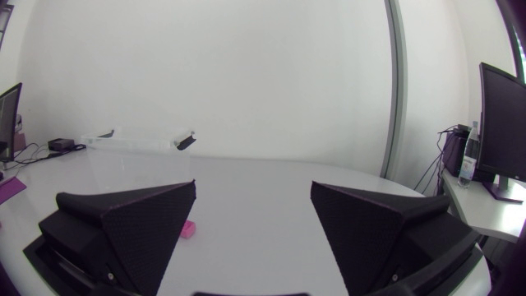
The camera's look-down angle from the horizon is 15 deg.
